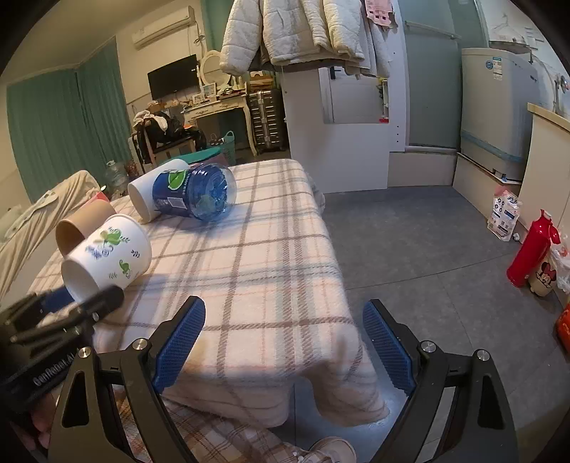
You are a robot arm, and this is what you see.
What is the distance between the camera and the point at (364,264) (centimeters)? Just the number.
85.4
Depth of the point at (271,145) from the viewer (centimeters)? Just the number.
222.6
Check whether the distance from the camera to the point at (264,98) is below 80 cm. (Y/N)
N
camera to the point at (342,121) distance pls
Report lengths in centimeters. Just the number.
113.4
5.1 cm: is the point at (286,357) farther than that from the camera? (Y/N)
Y
